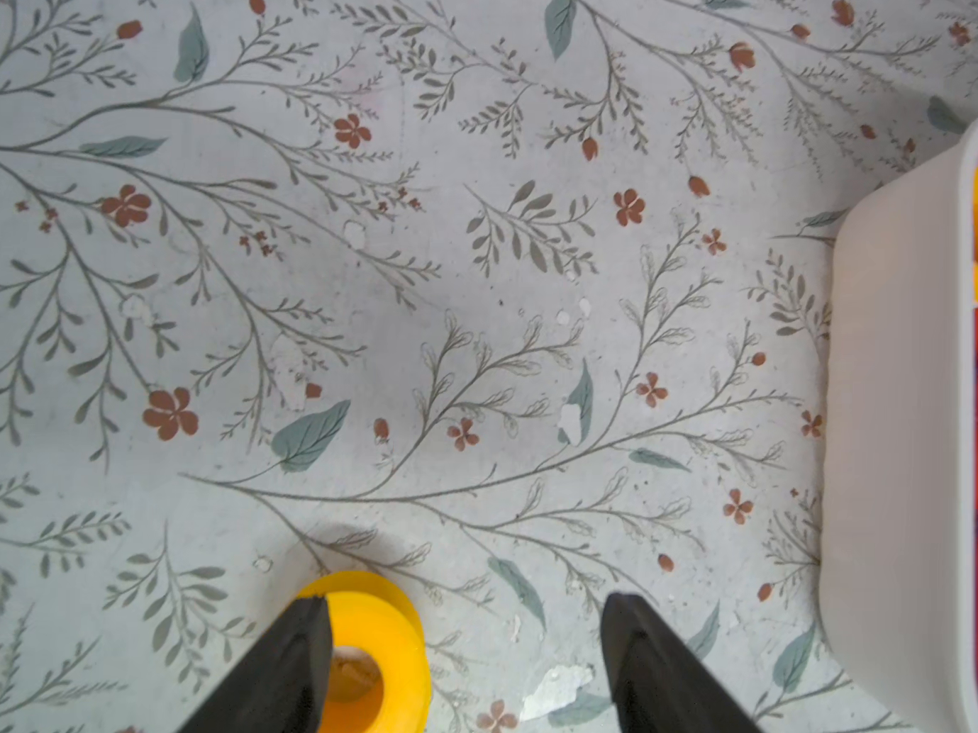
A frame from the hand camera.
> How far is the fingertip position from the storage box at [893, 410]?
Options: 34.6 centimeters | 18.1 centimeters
18.1 centimeters
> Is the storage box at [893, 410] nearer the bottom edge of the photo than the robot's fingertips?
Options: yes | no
no
